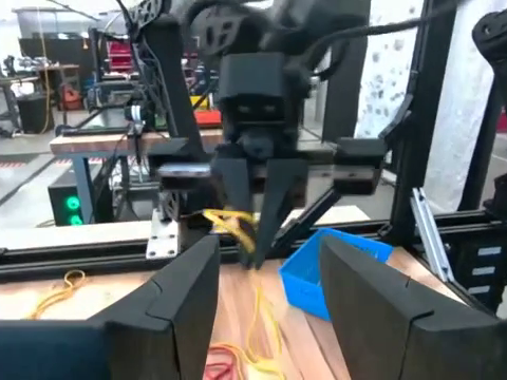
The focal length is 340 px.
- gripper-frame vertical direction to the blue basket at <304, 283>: down
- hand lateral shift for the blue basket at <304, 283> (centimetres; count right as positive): +6.8
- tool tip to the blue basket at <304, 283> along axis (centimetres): 26.9
